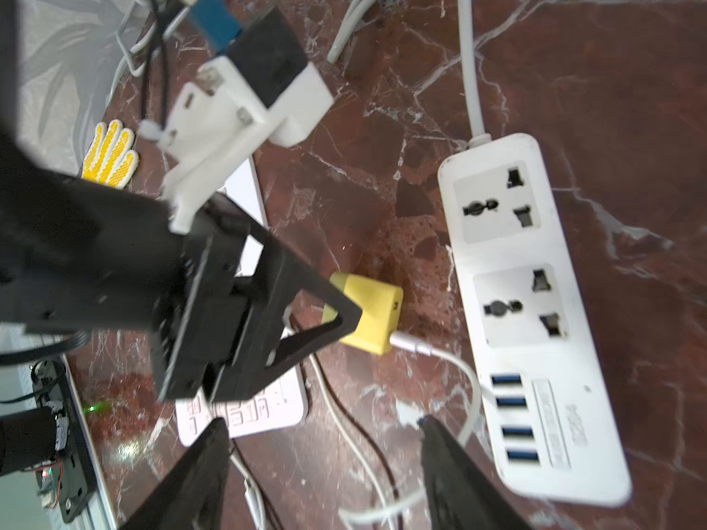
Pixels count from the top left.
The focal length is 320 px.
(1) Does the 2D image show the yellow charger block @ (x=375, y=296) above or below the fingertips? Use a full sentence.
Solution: In the 2D image, the yellow charger block @ (x=375, y=296) is above the fingertips.
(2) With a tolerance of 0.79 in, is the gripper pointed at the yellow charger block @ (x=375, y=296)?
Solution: no
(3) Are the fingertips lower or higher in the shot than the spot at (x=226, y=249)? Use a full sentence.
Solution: In the shot, the fingertips appear lower than the spot at (x=226, y=249).
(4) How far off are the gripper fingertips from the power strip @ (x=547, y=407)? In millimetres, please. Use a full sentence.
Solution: The power strip @ (x=547, y=407) is located 112 mm from the end effector's fingertips.
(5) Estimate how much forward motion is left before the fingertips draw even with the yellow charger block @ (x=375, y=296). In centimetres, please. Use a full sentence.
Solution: The forward offset of the yellow charger block @ (x=375, y=296) from the gripper's fingertips along the gripper's pointing direction is 10.1 cm.
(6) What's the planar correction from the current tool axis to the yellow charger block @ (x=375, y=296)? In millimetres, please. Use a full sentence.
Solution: To line the gripper up with the yellow charger block @ (x=375, y=296) in its own frame, it should move 31 mm right and 24 mm down.
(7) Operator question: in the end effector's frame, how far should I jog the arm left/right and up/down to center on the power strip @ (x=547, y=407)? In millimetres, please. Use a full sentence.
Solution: Aligning the claw with the power strip @ (x=547, y=407) in gripper coordinates takes 100 mm right and 35 mm down.
